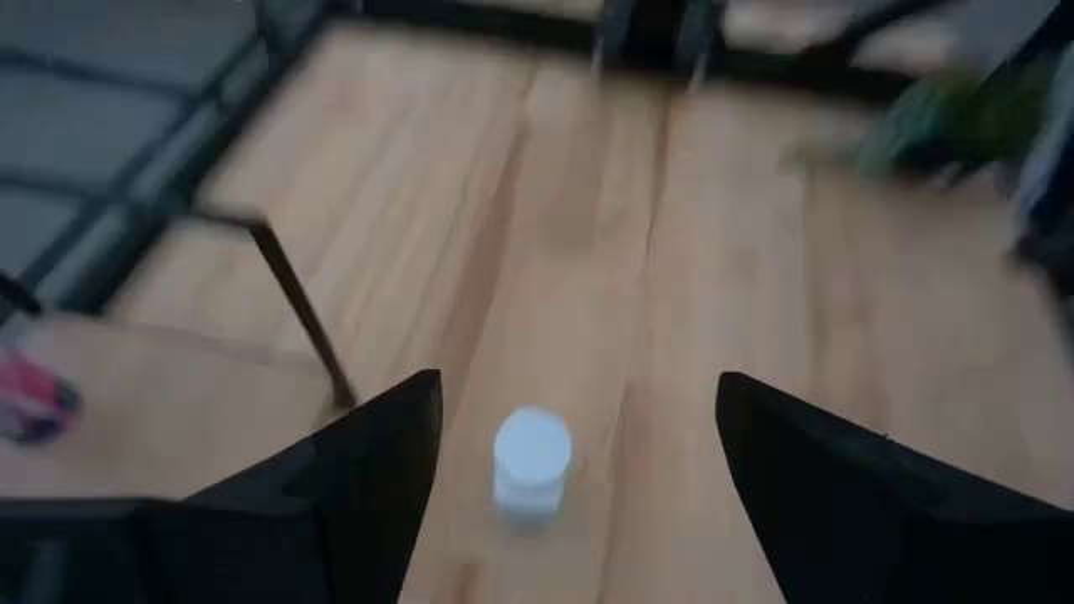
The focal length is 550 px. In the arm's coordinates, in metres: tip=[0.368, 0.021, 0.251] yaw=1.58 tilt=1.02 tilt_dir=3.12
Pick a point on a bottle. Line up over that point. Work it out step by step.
Bottle: pixel (532, 462)
Where the gripper would land: below the image
Error right in the image ≈ -0.006 m
Error up in the image ≈ 0.056 m
Image right, in the arm's axes = (cos(yaw), sin(yaw)) = (cos(1.58), sin(1.58)) = (-0.009, 1.000)
Image up, in the arm's axes = (-sin(yaw), cos(yaw)) = (-1.000, -0.009)
Move = error right × image right + error up × image up = -0.006 × (-0.009, 1.000) + 0.056 × (-1.000, -0.009) = (-0.056, -0.007) m
Goal = tip + move = (0.368, 0.021) + (-0.056, -0.007) = (0.312, 0.014) m
Distance to move = √((-0.056)² + (-0.007)²) = 0.056 m
Already lined up (within 0.02 m)? 0.056 ≥ 0.02, so no
